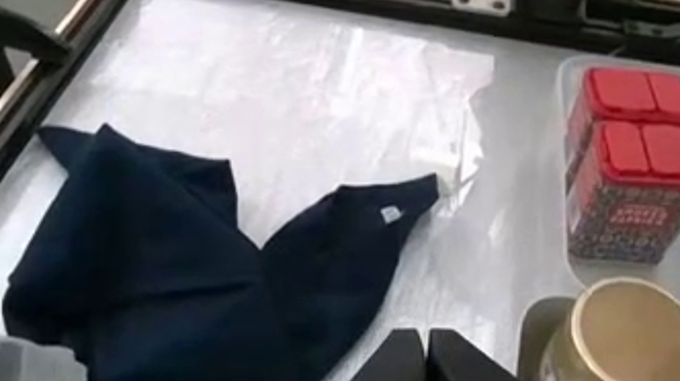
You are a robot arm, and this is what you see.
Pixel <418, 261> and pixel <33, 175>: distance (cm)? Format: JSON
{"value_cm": 26.6}

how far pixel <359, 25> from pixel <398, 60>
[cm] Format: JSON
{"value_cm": 5.6}

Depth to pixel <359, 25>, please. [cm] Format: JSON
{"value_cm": 58.6}

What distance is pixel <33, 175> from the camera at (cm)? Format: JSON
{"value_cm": 45.9}

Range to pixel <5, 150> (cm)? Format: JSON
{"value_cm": 46.2}

